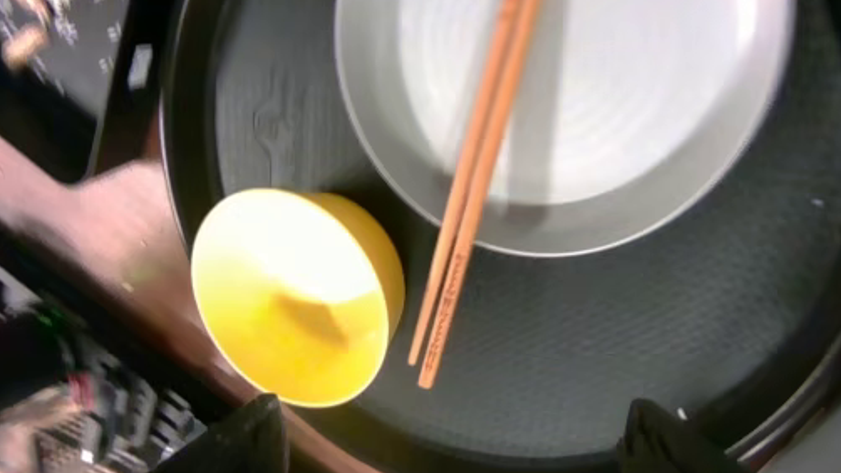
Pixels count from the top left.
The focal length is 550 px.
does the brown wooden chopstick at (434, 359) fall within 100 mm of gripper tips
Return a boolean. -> False
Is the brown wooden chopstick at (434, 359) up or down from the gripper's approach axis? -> Down
